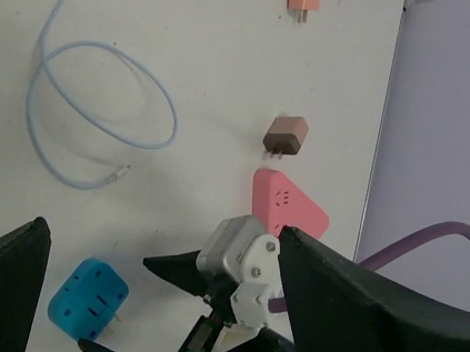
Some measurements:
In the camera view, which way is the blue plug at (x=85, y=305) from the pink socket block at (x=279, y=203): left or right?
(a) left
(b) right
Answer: a
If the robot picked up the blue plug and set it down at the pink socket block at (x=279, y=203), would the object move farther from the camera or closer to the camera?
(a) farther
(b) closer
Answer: a
